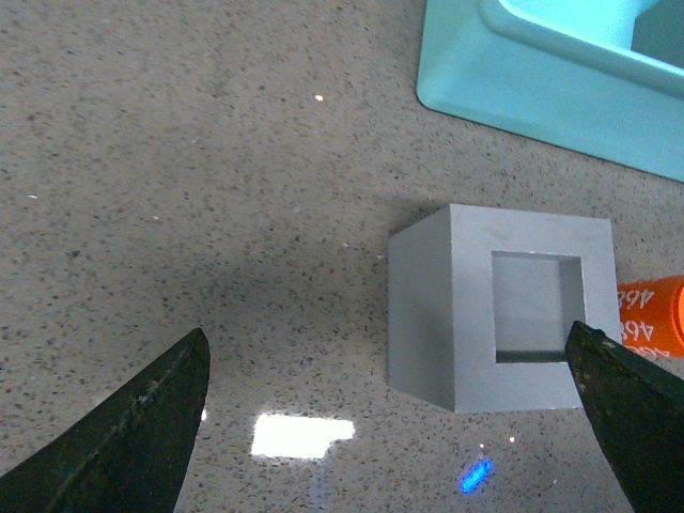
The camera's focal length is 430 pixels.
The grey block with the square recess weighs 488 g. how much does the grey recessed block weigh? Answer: The grey recessed block weighs 488 g.
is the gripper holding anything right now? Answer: No, the jaws are open and nothing is clearly gripped between them.
From the camera's point of view, is the square-recess cube near (450, 320) or pixel (648, 168) farther away? Answer: pixel (648, 168)
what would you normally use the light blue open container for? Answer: Holding or storing small items
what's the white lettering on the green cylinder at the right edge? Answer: The cylinder is orange, not green
